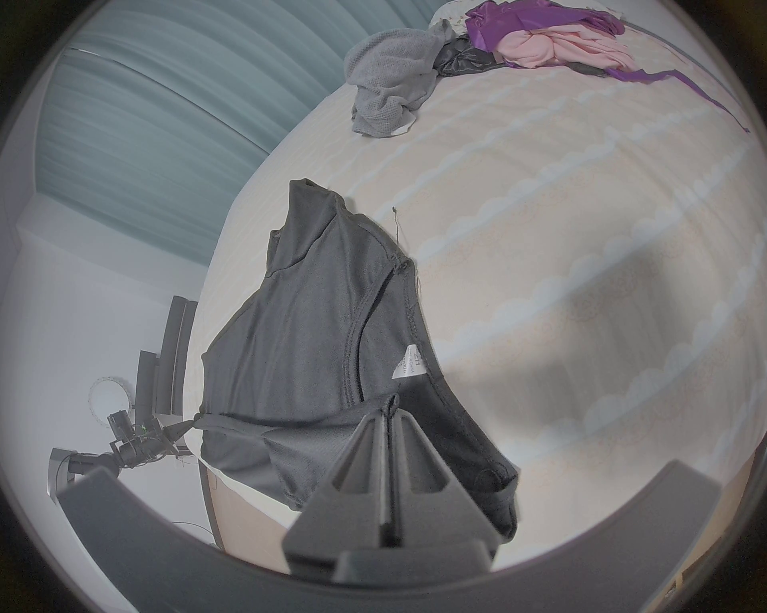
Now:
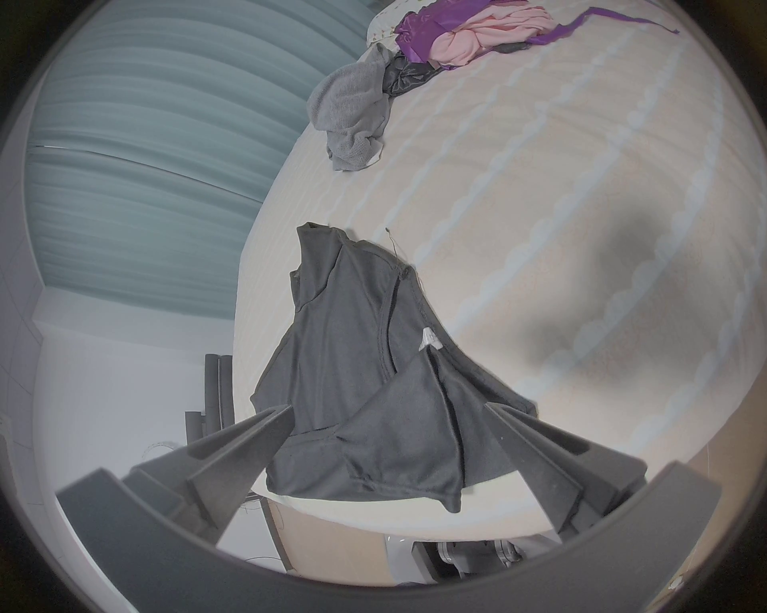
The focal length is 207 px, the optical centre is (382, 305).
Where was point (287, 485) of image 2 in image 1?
[219, 459]
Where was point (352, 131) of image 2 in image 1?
[386, 92]
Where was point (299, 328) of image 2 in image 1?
[264, 296]
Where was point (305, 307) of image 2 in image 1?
[276, 275]
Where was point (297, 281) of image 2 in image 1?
[276, 242]
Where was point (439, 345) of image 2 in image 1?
[421, 370]
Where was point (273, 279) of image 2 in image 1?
[255, 234]
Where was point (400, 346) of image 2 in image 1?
[372, 355]
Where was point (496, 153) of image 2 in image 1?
[550, 162]
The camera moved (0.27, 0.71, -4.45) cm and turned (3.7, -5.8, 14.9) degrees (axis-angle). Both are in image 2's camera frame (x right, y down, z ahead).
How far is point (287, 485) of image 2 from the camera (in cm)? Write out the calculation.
Same point in image 1: (219, 459)
Lens distortion: too large to triangulate
Estimated depth: about 32.4 cm
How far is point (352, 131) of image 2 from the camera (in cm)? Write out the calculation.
Same point in image 1: (386, 92)
Lens distortion: too large to triangulate
Estimated depth: about 25.9 cm
